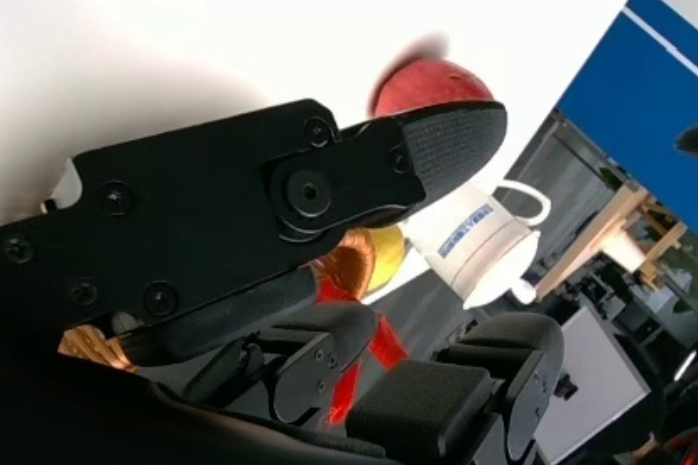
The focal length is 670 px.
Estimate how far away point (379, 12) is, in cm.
33.9
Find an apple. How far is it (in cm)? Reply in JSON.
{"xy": [431, 80], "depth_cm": 40.1}
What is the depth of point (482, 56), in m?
0.478
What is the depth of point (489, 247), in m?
0.549
